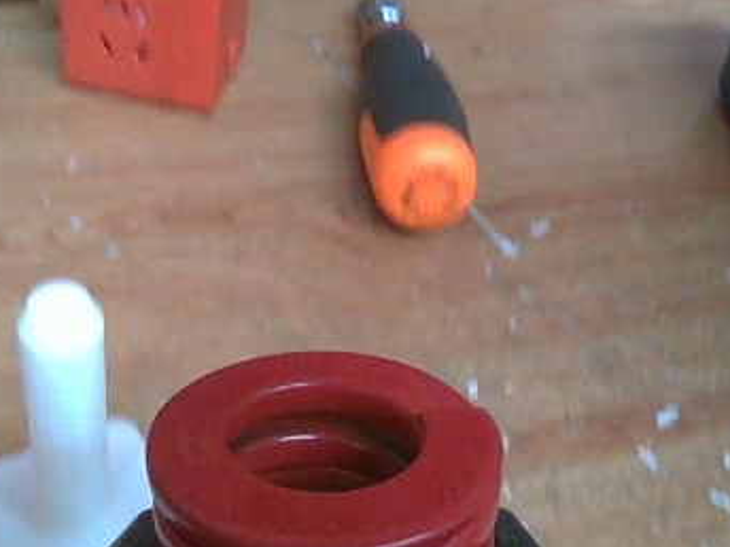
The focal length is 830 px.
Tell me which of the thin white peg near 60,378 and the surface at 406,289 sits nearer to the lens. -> thin white peg near 60,378
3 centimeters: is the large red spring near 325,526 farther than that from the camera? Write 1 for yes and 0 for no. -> 1
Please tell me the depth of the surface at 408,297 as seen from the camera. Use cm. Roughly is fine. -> 26
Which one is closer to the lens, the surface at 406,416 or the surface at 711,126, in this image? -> surface at 406,416
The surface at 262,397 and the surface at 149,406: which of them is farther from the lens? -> surface at 149,406
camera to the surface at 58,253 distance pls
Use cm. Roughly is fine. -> 24
